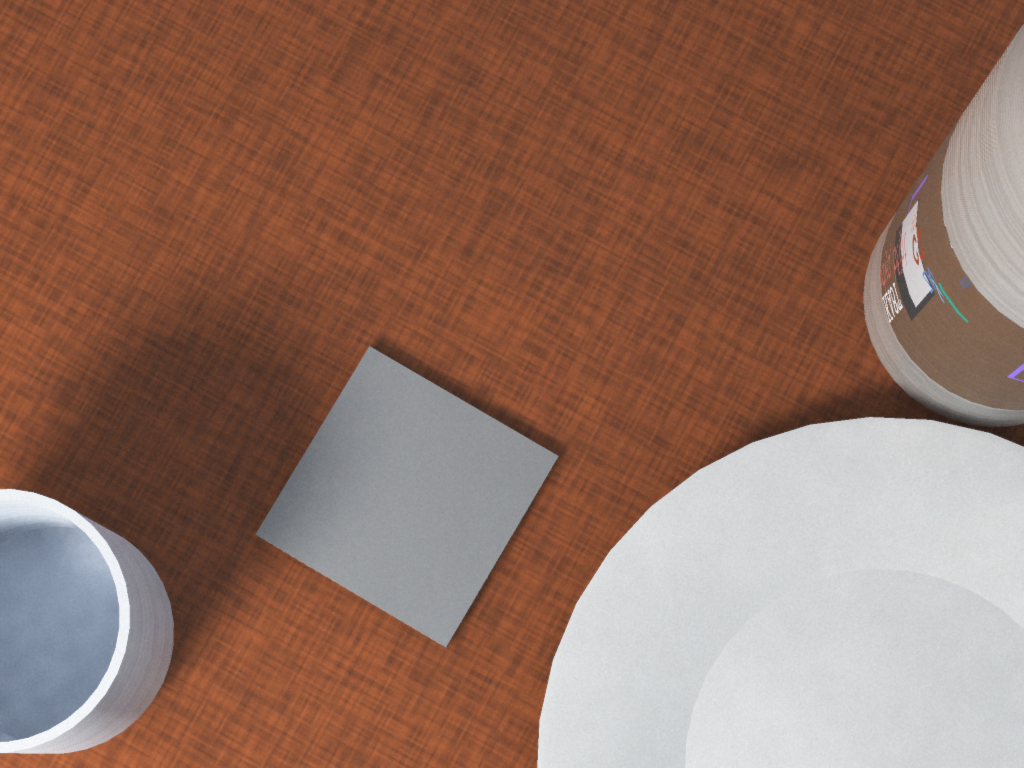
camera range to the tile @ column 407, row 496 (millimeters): 804
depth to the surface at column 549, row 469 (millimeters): 806
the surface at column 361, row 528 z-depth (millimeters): 803
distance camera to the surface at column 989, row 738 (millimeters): 792
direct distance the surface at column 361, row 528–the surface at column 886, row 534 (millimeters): 176
